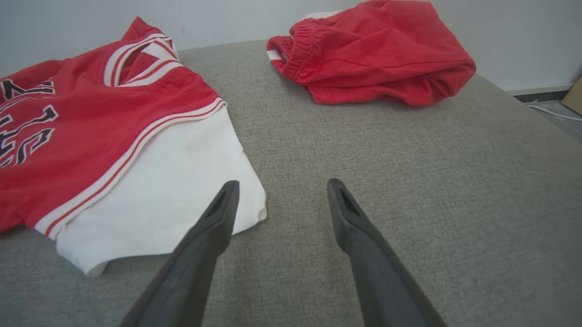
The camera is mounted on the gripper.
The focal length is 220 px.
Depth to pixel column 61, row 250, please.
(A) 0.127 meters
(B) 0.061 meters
(A)
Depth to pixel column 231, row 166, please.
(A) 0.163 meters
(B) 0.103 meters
(A)
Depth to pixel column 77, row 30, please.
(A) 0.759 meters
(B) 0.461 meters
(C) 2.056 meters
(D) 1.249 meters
(B)
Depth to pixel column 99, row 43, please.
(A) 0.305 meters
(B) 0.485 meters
(B)
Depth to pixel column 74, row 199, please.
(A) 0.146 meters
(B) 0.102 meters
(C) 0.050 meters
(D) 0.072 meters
(A)
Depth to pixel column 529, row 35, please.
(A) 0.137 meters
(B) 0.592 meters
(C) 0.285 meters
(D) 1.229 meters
(B)
